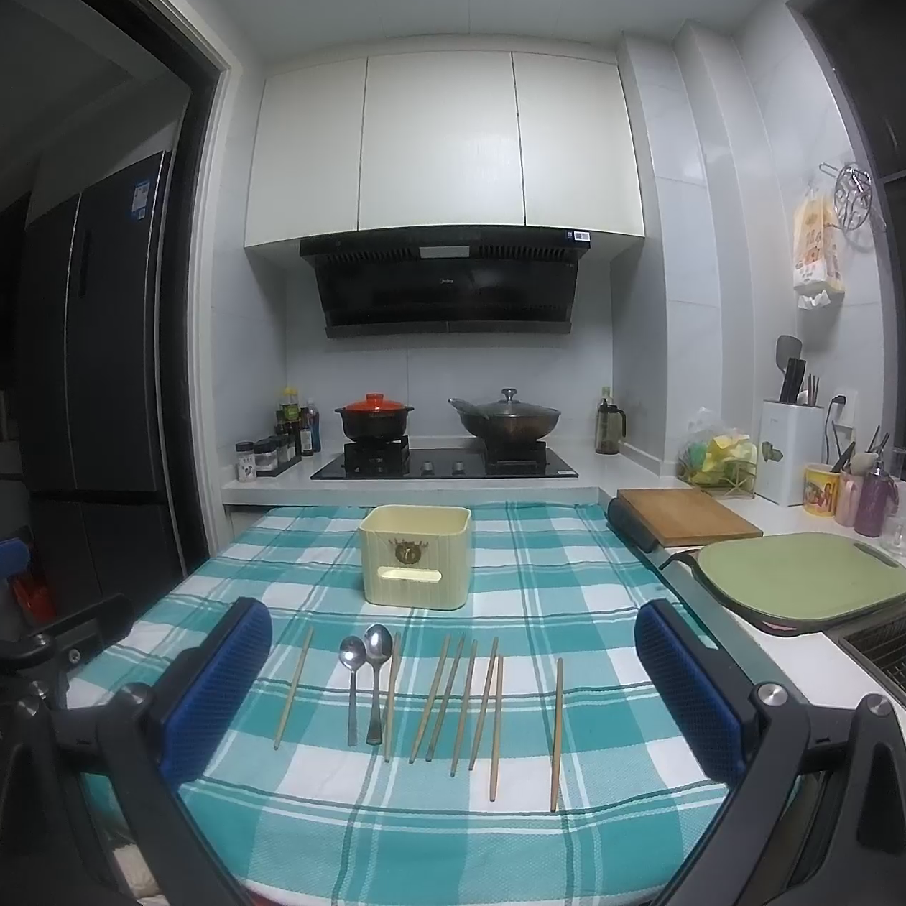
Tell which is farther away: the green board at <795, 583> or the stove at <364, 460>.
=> the stove
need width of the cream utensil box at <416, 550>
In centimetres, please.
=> ~16.4 cm
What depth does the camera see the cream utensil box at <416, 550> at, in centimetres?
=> ~62.0 cm
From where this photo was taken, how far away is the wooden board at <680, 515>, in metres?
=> ~0.769 m
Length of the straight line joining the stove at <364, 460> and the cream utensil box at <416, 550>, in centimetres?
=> ~74.2 cm
